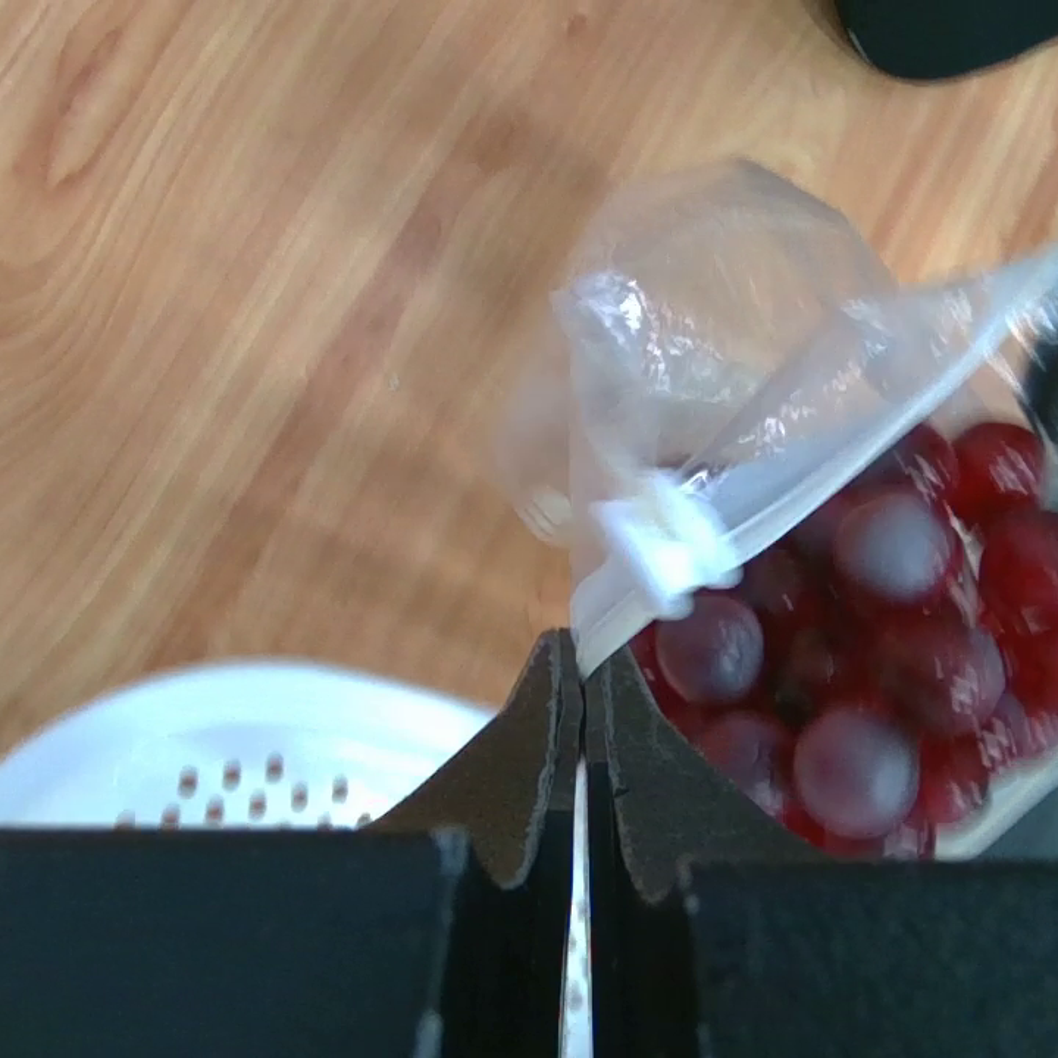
**Question:** Range to the dark fruit at (997, 445), in cm?
**Answer:** 18.5

**Question:** What's the grasp width for the dark fruit at (997, 445), in cm?
**Answer:** 1.7

